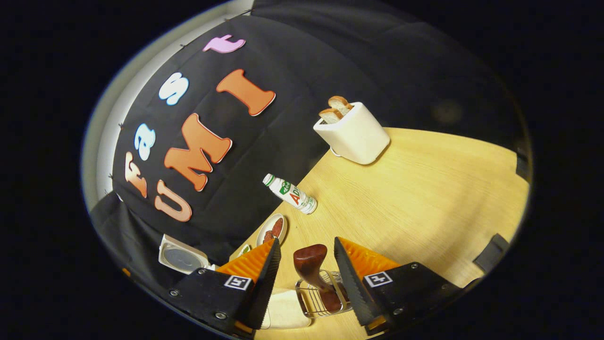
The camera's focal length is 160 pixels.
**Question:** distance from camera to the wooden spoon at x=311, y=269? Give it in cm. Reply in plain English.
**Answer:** 9.6 centimetres or so.

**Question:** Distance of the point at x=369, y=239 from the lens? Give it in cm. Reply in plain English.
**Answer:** It's about 24.5 centimetres away.

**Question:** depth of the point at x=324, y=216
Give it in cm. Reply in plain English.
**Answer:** The point at x=324, y=216 sits about 40.3 centimetres away.

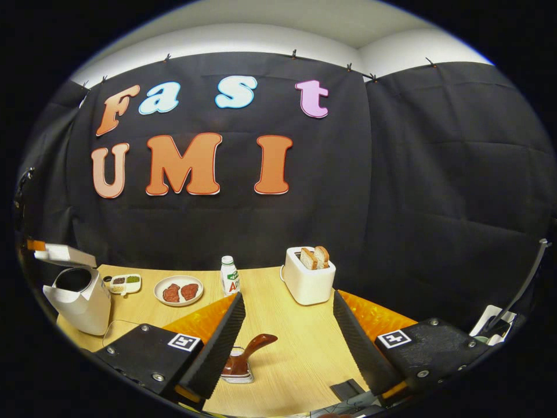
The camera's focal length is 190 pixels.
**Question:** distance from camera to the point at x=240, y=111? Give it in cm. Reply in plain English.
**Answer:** 76.1 centimetres or so.

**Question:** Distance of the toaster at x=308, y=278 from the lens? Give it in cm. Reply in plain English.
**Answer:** It's about 50.4 centimetres away.

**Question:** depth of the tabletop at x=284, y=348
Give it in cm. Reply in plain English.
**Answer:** The tabletop at x=284, y=348 sits about 33.8 centimetres away.

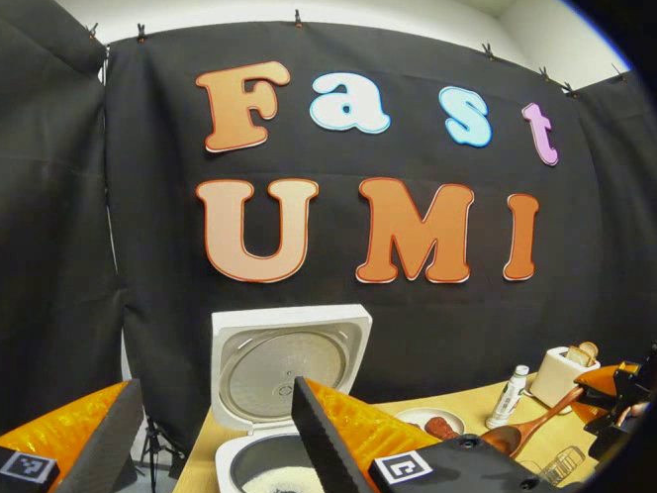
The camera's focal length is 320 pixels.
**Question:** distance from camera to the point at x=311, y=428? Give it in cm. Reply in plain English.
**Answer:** 11.6 centimetres or so.

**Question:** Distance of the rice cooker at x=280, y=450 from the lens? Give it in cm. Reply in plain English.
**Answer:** It's about 45.4 centimetres away.

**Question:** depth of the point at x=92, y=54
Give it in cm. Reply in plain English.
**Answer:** The point at x=92, y=54 sits about 64.3 centimetres away.

